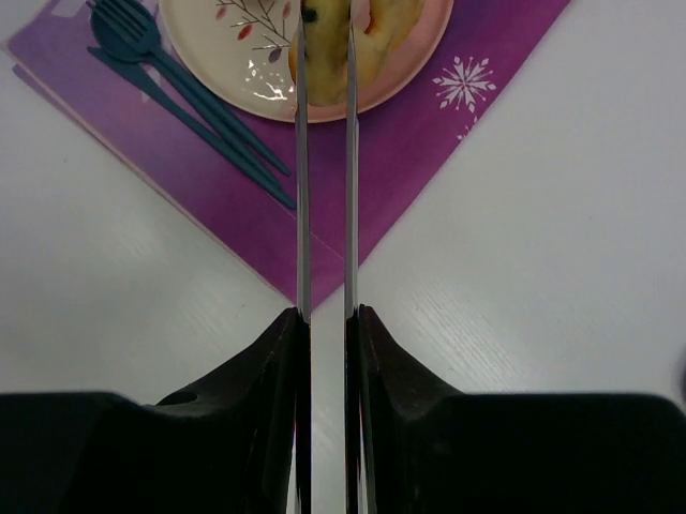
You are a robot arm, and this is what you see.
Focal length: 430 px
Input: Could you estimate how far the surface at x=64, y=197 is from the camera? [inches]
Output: about 11.8 inches
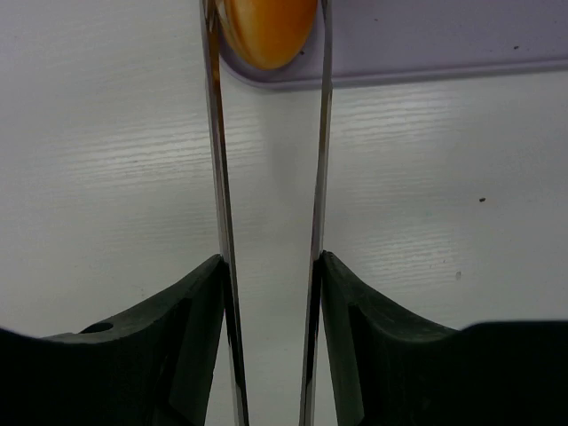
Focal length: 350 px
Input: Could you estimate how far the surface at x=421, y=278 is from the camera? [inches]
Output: about 8.9 inches
